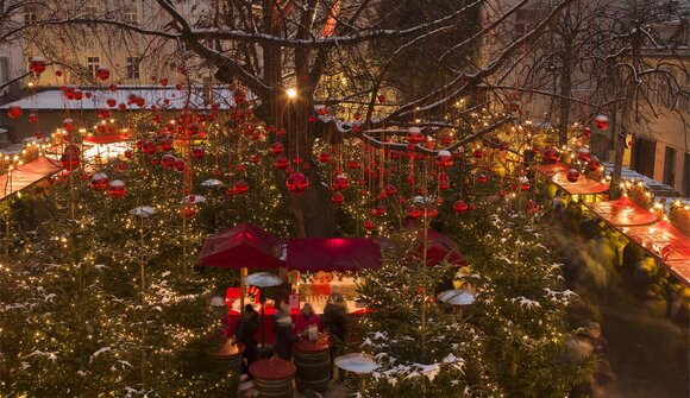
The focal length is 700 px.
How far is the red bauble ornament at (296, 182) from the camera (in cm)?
898.4
